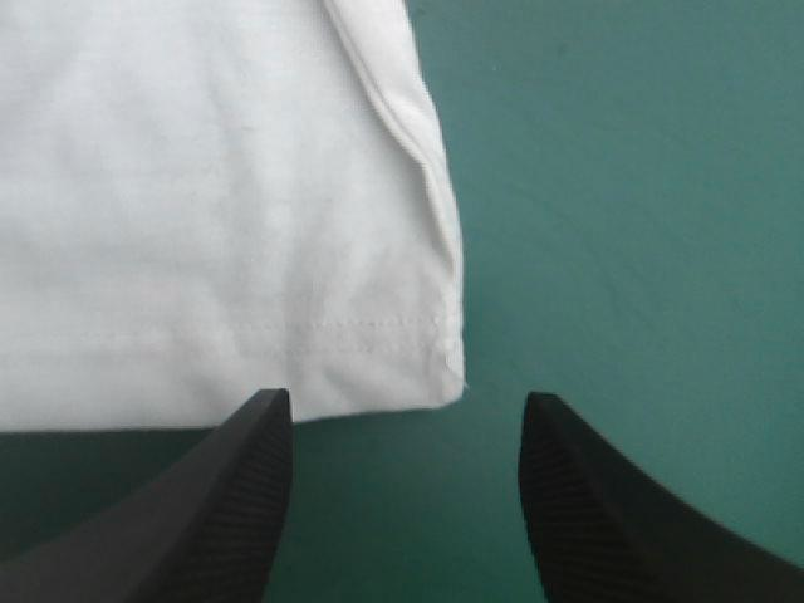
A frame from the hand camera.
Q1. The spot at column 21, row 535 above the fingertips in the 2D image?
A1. No.

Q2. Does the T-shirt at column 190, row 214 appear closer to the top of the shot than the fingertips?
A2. Yes.

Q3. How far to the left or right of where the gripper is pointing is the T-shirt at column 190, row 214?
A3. Left by 48 millimeters.

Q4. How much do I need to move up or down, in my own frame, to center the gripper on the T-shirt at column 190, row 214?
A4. Up by 37 millimeters.

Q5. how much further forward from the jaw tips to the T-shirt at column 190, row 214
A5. 30 millimeters.

